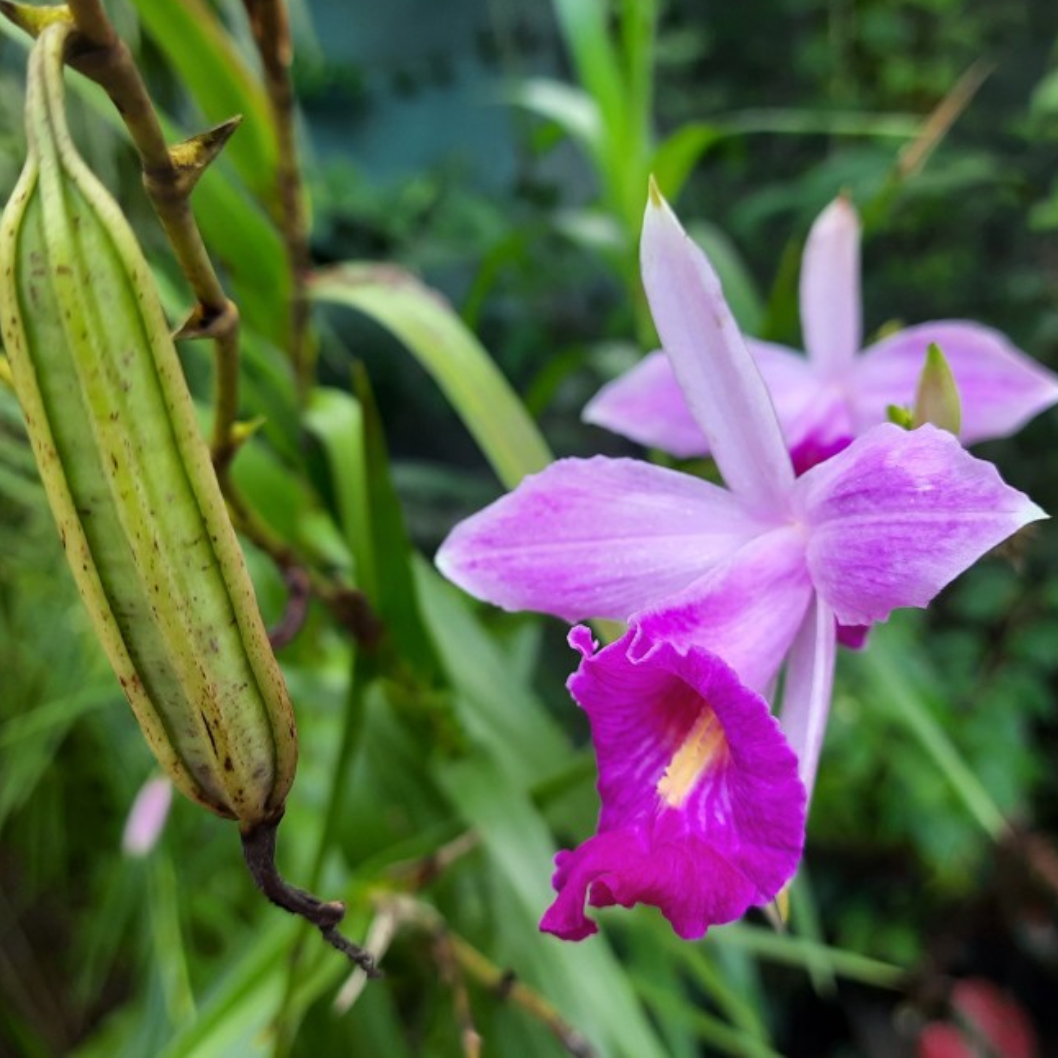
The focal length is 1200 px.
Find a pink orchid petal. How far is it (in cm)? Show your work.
Pixel: (596, 538)
Endpoints: (434, 560), (757, 521)
Size in the image = √((757 − 434)² + (560 − 521)²) = 325 px
Actual size ≈ 3.5 cm
Depth = focal length × actual size / size in the image = 1200 × 3.5 / 325 = 12.9 cm
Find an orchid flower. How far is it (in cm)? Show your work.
Pixel: (718, 605)
Endpoints: (595, 929), (706, 262)
Size in the image = √((706 − 595)² + (929 − 262)²) = 676 px
Actual size ≈ 6.9 cm
Depth = focal length × actual size / size in the image = 1200 × 6.9 / 676 = 12.2 cm
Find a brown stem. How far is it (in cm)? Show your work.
Pixel: (300, 898)
Endpoints: (241, 826), (374, 976)
Size in the image = √((374 − 241)² + (976 − 826)²) = 200 px
Actual size ≈ 1.6 cm
Depth = focal length × actual size / size in the image = 1200 × 1.6 / 200 = 9.6 cm
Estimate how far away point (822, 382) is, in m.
0.169
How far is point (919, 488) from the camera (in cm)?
11.5
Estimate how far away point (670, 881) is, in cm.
11.6
